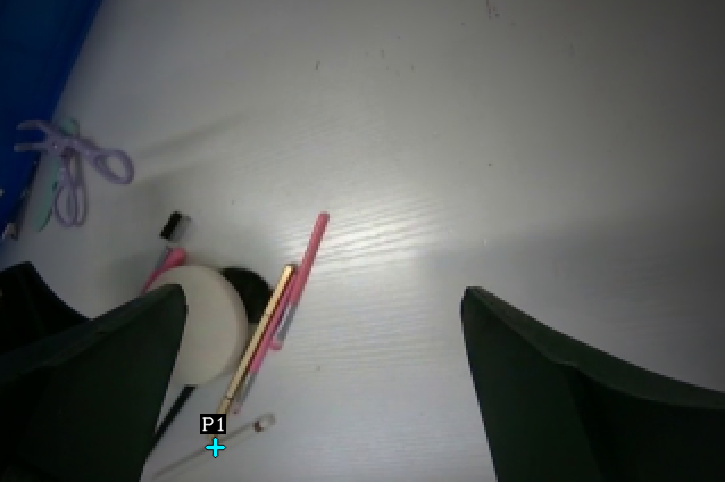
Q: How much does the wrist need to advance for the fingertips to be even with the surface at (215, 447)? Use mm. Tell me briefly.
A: 32 mm.
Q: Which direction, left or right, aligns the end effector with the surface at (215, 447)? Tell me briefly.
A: It's left for the surface at (215, 447).
